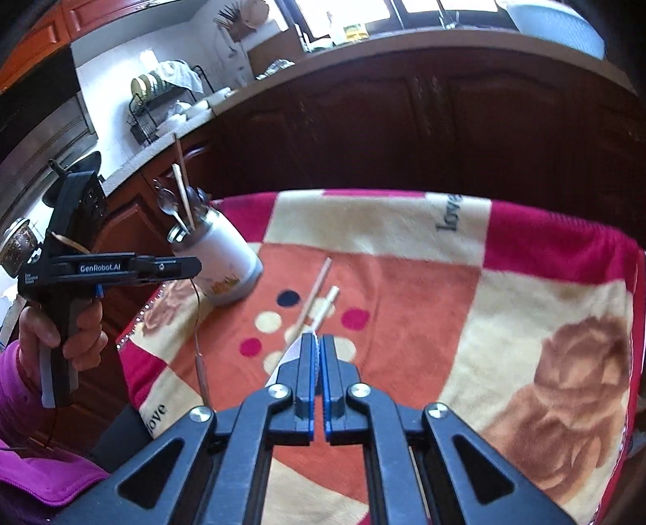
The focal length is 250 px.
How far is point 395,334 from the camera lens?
240 mm

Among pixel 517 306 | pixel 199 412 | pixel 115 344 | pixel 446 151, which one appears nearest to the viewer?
pixel 199 412

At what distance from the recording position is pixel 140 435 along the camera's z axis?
21.4cm

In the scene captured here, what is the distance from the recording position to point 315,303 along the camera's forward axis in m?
0.304

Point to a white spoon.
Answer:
(291,352)

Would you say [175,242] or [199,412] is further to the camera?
[175,242]

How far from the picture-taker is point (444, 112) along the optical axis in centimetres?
47.4

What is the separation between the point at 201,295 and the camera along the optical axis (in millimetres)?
400

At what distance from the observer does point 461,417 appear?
156 mm

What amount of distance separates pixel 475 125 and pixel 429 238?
1.394ft

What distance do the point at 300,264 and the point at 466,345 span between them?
0.803 ft

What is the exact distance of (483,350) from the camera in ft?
0.628

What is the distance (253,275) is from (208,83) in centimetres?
136.4

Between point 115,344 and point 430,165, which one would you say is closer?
point 430,165

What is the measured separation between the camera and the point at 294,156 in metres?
0.841

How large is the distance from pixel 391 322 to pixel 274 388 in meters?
0.197

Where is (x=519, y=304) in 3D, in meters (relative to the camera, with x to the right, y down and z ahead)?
(0.206, 0.040, 0.198)

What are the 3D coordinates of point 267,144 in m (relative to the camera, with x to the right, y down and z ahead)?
(-0.205, -0.449, 0.852)
